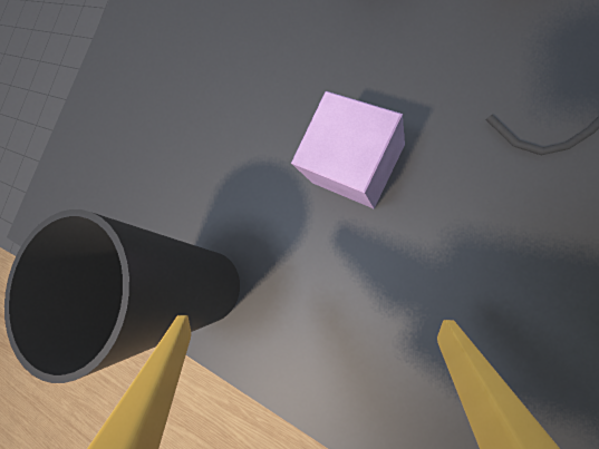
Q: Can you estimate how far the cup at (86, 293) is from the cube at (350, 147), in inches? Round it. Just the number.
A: 6
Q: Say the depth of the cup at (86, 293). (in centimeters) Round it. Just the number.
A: 18
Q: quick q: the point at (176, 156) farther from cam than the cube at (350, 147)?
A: yes
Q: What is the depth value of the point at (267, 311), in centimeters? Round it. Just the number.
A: 22
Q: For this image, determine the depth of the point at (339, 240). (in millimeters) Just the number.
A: 216
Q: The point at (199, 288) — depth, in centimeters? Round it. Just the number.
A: 18
